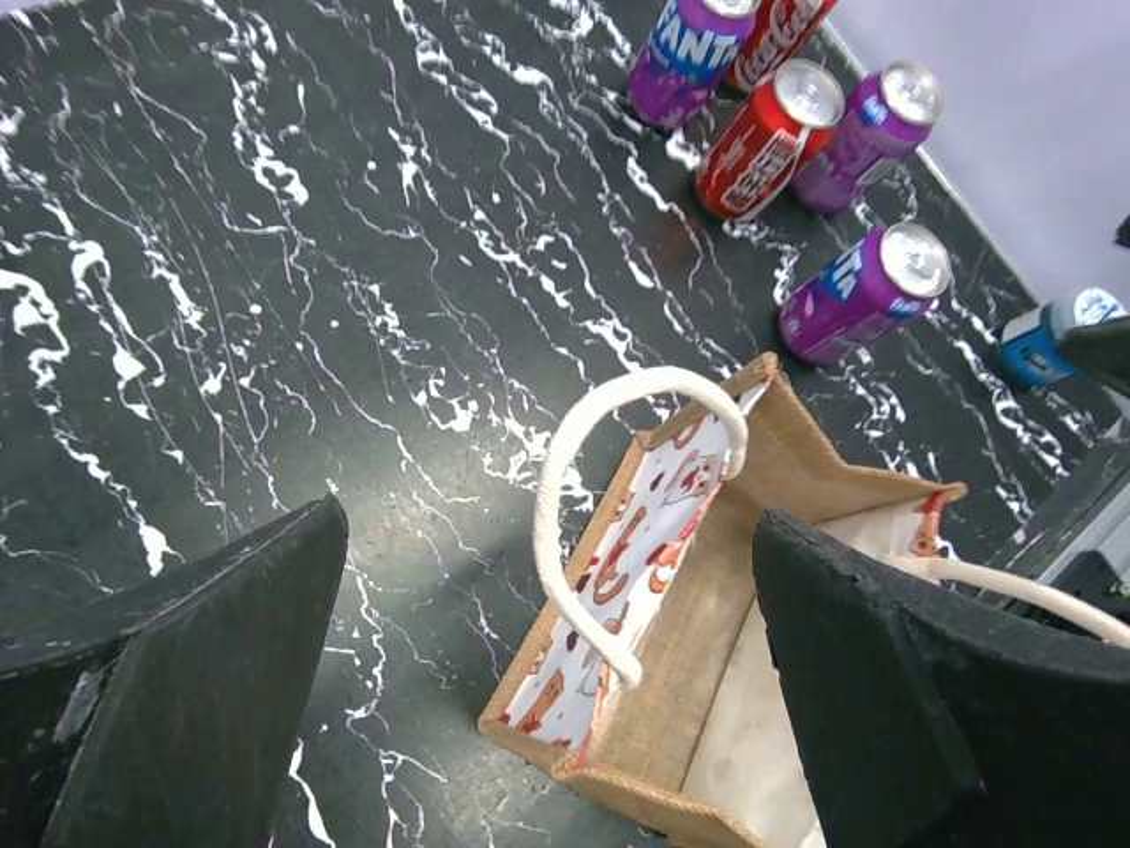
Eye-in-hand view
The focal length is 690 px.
How wide is the red Coca-Cola can at x=783, y=124 from the gripper's point of view (mm)? Leave out the unit.
57
Estimate how far from the lens the purple Fanta can at x=696, y=39 is. Report lengths in mm. Leave out the unit.
483
Tell me the distance between the camera and the red Coca-Cola can at x=783, y=124. Report lengths in mm. Leave out the unit.
460
